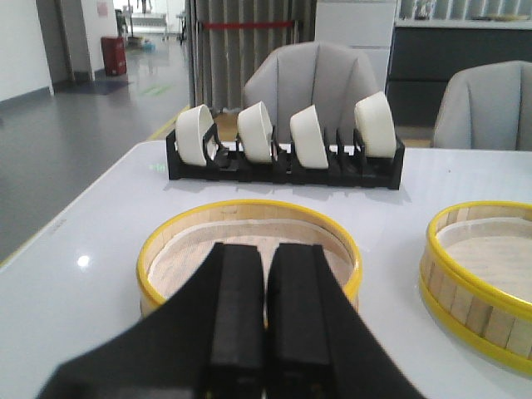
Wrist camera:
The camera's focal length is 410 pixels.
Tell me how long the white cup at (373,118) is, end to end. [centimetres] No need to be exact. 11 centimeters
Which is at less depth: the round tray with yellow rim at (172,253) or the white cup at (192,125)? the round tray with yellow rim
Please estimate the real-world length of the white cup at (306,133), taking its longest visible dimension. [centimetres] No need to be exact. 10 centimeters
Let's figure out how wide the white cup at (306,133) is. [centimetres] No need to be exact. 5 centimeters
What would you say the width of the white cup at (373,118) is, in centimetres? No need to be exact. 6 centimeters
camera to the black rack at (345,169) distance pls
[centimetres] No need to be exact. 72 centimeters
